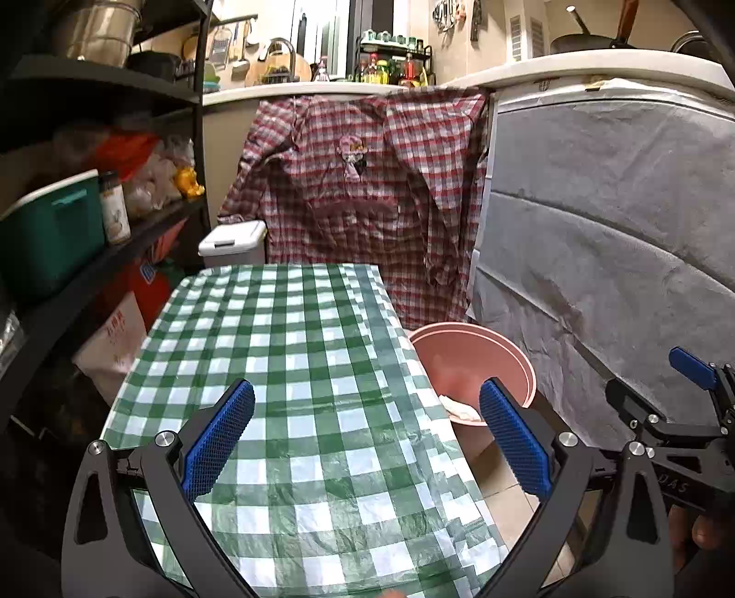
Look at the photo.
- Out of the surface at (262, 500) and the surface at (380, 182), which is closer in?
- The surface at (262, 500) is nearer.
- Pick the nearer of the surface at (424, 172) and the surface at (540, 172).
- The surface at (540, 172), it seems.
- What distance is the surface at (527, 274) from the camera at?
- 50.1 cm, roughly.
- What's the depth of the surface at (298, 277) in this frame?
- 62.9 cm.
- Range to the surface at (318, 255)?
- Roughly 101.8 cm.
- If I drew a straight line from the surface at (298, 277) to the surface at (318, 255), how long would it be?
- Best guess: 40.4 cm.
